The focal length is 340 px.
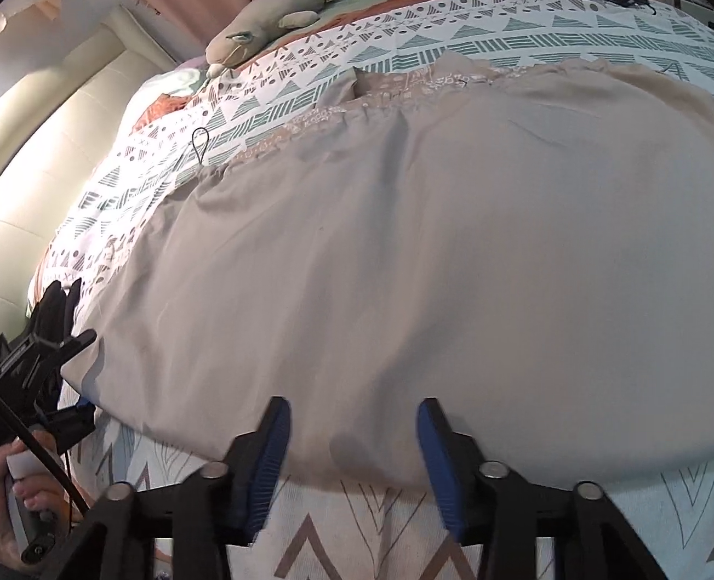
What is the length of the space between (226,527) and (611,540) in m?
0.09

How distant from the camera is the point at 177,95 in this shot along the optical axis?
867 mm

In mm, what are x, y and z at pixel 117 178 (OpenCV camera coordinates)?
(-624, -307, 710)

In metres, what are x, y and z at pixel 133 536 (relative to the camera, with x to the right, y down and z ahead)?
(-0.053, 0.056, 0.051)

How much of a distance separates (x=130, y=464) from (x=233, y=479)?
0.792ft

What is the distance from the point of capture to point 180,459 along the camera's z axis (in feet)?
0.66

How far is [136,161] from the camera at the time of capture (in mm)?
738

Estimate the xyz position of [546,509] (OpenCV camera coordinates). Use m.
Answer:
(0.047, 0.052, 0.062)

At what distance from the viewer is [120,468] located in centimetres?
22.3

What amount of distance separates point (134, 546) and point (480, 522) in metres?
0.08

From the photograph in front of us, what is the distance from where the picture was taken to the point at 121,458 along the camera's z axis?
22.9 centimetres

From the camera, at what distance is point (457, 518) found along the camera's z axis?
66 mm

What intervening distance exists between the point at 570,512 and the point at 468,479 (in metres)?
0.03

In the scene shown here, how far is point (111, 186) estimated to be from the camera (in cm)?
69.5

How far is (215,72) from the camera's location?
826 millimetres

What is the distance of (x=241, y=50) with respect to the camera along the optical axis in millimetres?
824
